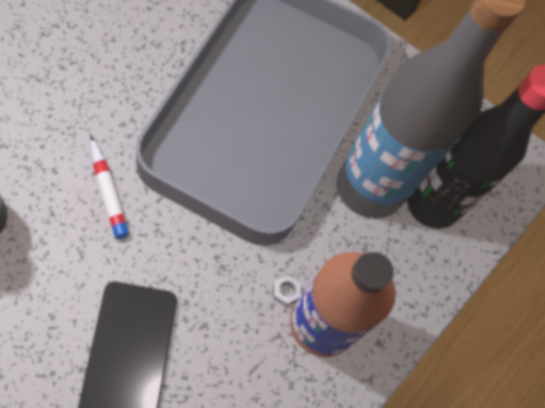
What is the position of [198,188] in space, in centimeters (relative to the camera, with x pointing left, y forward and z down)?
(7.8, 74.8, -1.7)

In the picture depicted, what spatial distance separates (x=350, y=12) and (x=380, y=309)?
0.386 meters

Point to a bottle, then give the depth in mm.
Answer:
[343,302], 582 mm

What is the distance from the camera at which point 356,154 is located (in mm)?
708

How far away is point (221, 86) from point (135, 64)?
0.332 ft

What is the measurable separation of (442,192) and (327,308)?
194 millimetres

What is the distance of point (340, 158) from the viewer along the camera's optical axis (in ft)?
2.601

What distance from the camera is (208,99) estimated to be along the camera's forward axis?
0.793 m

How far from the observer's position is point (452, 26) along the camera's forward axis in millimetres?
2091

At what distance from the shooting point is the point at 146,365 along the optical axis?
65.9 centimetres

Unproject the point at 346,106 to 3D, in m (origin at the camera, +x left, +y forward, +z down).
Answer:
(-0.081, 0.817, -0.108)

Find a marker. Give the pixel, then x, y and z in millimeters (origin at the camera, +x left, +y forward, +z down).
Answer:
(108,193), at (168, 715, -11)

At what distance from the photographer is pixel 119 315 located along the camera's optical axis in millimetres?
673

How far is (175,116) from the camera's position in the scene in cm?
77.8

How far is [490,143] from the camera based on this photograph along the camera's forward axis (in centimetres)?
63.5

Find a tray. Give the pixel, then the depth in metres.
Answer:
[262, 108], 0.800 metres
